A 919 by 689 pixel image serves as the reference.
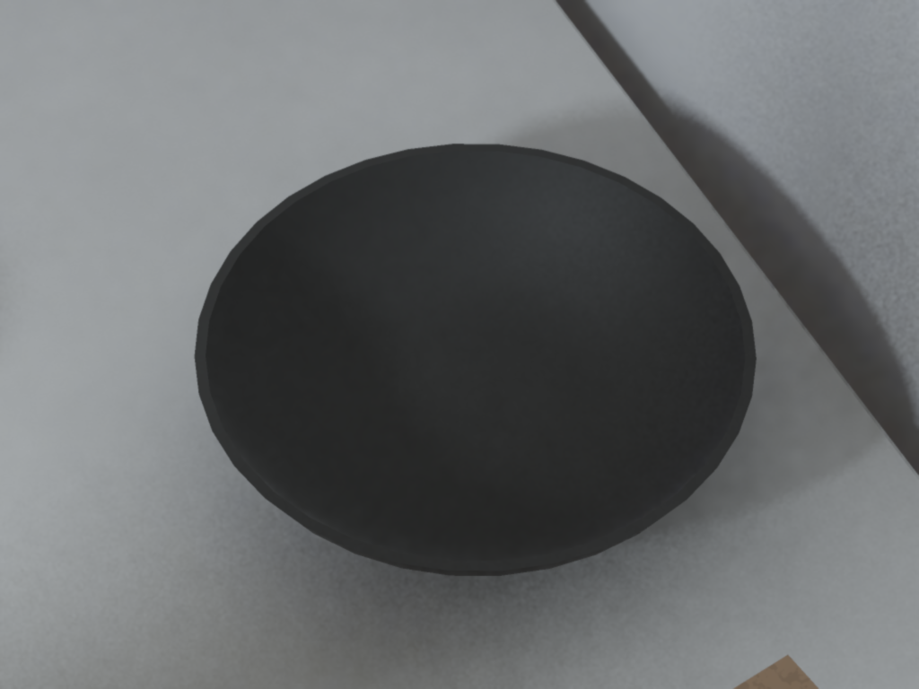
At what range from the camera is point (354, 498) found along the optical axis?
0.566 metres

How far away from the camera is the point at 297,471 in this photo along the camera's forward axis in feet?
1.848

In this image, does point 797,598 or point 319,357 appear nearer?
point 797,598

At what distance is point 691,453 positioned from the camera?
1.828 feet

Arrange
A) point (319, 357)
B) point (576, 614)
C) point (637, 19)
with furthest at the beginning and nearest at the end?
point (637, 19)
point (319, 357)
point (576, 614)

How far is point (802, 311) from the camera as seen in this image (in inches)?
25.36

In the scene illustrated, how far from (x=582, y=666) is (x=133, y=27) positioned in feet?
0.936

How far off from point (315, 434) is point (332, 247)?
0.195 ft

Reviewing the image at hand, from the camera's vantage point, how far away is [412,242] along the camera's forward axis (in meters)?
0.615

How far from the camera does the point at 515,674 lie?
1.766 ft

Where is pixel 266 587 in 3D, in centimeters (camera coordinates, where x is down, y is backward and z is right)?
(6.4, -55.5, -5.1)

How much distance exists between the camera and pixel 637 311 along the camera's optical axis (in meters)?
0.600

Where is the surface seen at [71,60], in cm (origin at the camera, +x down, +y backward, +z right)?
(-9.4, -69.0, -12.8)

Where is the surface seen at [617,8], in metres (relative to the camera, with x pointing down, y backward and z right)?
(-0.112, -0.698, 0.053)

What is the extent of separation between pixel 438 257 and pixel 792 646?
0.157 m

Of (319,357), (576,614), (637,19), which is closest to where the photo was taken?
(576,614)

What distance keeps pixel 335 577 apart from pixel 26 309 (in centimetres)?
13.4

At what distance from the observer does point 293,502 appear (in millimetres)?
542

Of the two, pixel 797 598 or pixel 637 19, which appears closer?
pixel 797 598

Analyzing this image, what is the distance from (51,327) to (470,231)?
0.414ft

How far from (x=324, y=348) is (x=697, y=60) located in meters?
0.155

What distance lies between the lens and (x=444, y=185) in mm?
614

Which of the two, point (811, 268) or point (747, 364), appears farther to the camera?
point (811, 268)
